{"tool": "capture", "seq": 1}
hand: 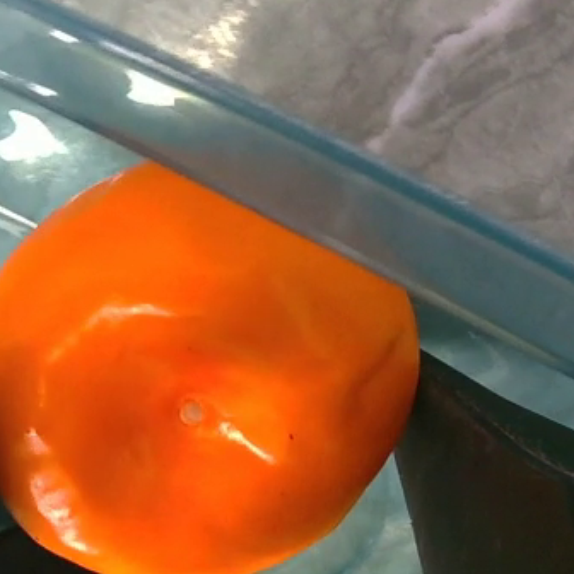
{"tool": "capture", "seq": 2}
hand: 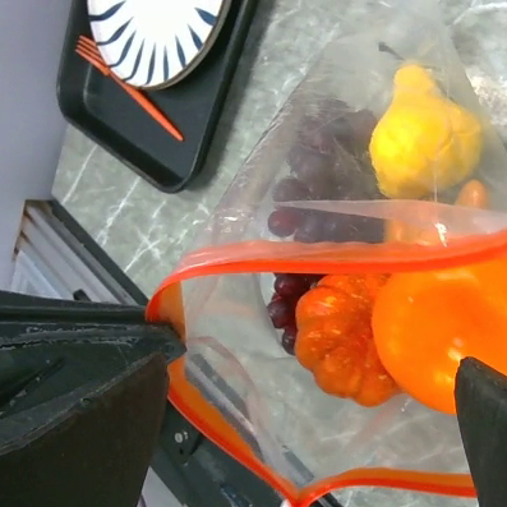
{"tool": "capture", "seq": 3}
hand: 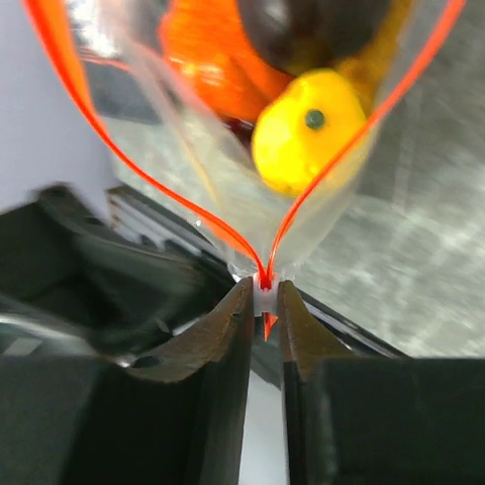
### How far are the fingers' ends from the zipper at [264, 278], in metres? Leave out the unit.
0.01

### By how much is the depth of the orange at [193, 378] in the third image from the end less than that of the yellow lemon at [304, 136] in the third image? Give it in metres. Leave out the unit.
0.07

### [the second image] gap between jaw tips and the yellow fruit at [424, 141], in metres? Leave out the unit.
0.18

